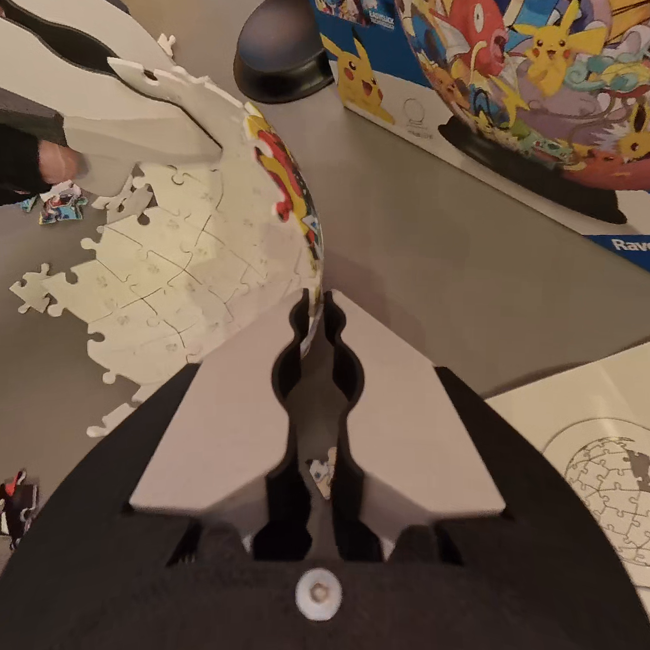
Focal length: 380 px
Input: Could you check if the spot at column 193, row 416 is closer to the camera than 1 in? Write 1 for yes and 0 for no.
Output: 0
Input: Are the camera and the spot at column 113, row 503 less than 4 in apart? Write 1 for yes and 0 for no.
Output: 1
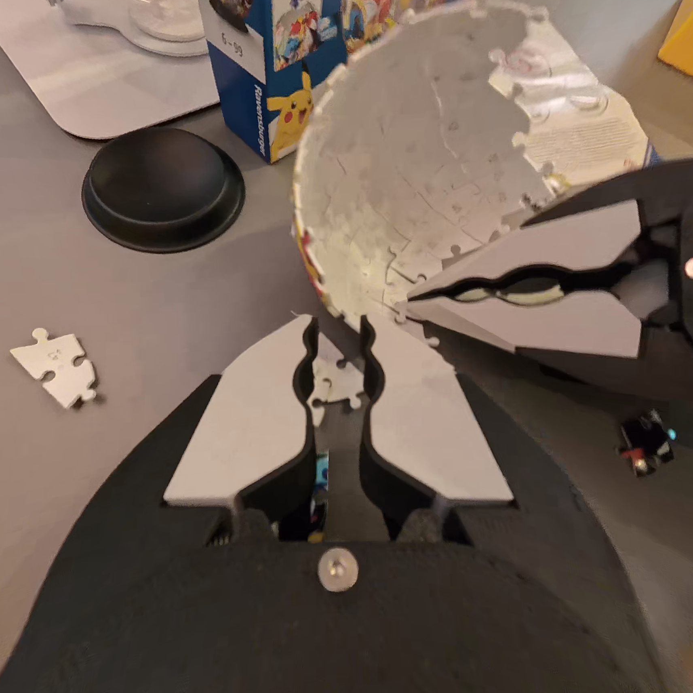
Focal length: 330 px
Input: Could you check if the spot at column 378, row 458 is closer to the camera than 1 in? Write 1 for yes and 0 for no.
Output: 0
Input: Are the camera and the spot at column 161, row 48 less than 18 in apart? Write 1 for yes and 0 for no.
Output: 1
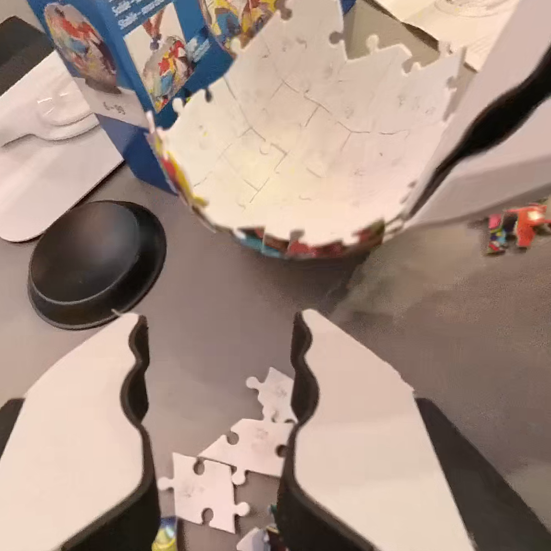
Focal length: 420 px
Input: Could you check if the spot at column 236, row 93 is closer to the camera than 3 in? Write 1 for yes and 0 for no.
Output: 0
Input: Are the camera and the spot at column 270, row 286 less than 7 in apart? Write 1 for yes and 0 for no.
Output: 0
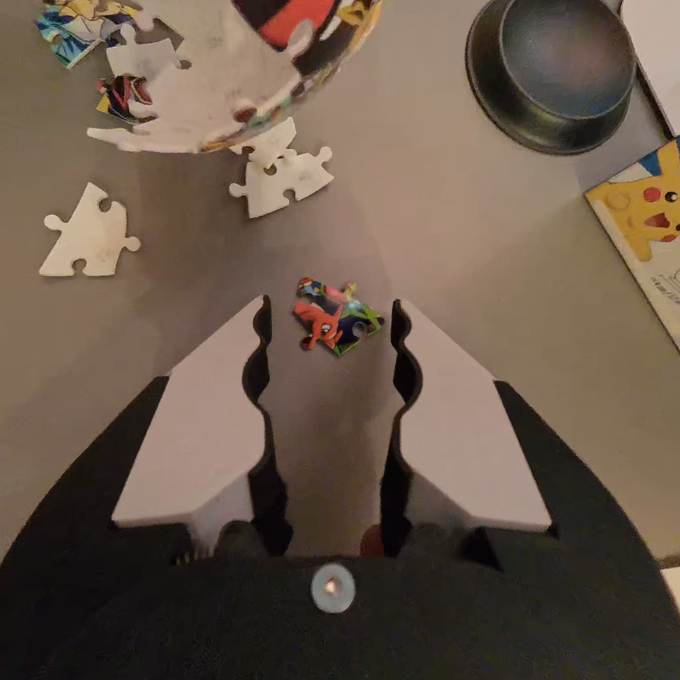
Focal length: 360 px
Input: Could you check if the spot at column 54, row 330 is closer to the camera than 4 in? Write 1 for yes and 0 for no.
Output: 0
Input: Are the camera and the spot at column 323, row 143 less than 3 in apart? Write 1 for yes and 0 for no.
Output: 0
